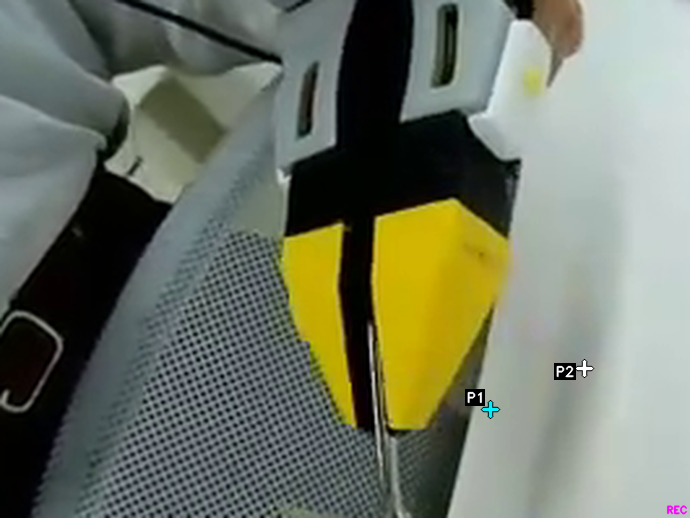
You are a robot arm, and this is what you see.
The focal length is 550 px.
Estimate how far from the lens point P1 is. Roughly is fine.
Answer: 10 inches
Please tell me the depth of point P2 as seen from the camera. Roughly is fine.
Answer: 10 inches
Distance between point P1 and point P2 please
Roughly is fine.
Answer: 2 inches
